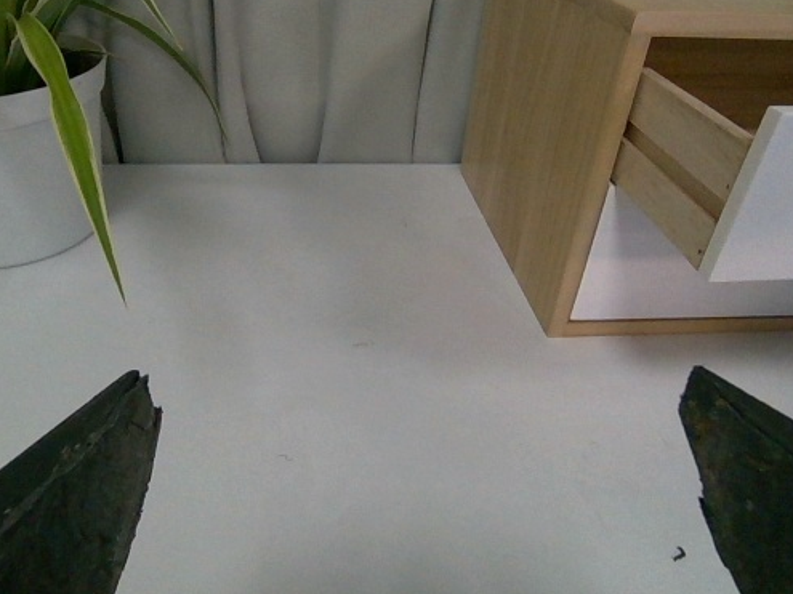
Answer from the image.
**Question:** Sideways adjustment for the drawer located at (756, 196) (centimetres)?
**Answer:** right: 15.8

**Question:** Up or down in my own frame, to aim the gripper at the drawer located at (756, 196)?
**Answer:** down

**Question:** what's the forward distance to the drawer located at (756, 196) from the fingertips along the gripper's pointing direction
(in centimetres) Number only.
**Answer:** 16.2

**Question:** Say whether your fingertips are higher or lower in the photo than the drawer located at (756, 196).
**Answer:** lower

